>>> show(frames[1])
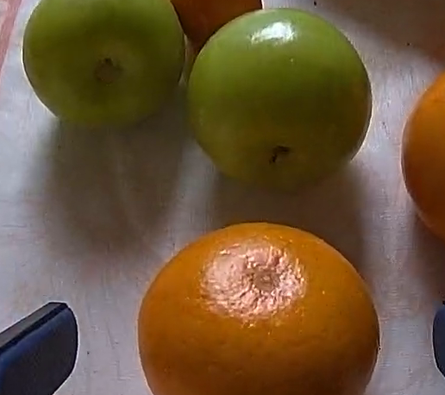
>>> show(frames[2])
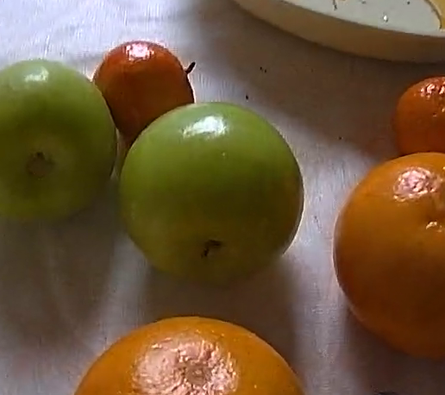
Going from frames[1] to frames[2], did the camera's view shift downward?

no

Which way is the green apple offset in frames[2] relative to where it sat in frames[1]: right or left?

left

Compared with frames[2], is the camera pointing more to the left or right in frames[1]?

left

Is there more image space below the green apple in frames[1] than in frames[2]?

yes

